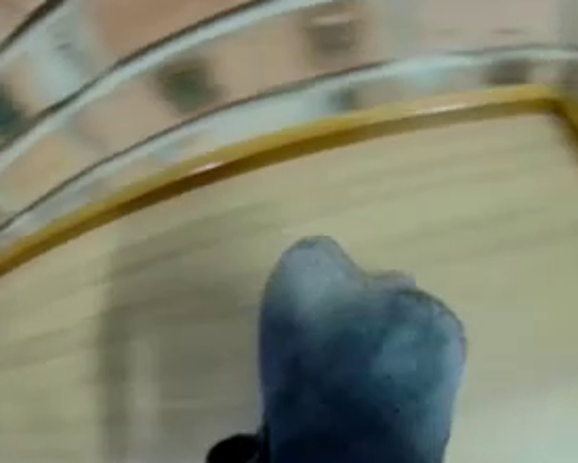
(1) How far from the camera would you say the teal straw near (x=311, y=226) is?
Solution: not visible
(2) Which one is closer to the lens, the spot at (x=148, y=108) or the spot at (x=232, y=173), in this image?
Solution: the spot at (x=232, y=173)
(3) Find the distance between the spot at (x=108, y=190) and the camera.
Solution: 25.4 cm
